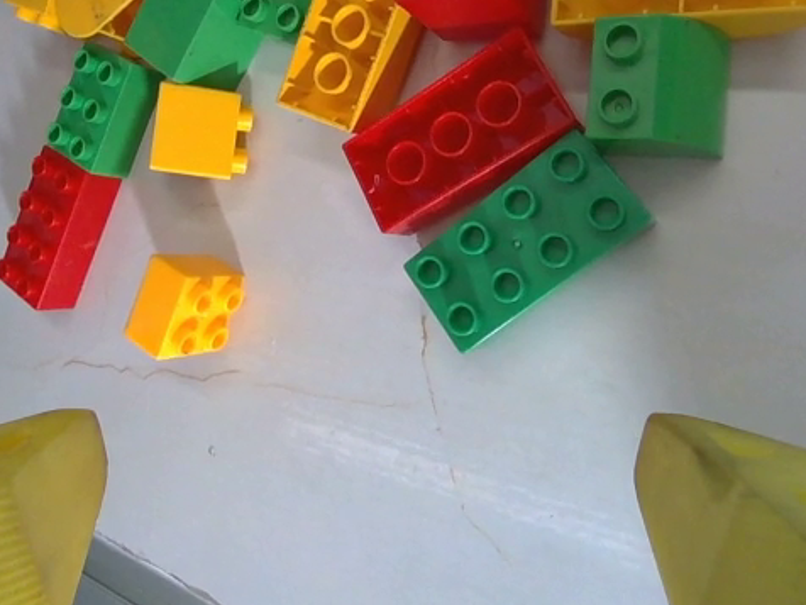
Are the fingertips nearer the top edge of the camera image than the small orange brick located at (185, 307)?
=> no
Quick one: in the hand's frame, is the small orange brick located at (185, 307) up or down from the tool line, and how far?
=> down: 60 mm
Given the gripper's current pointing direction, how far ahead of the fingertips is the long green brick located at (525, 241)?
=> 90 mm
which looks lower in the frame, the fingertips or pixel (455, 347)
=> the fingertips
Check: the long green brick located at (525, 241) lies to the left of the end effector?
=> no
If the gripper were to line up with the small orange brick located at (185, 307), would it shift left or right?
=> left
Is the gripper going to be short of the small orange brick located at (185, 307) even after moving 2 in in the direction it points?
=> yes
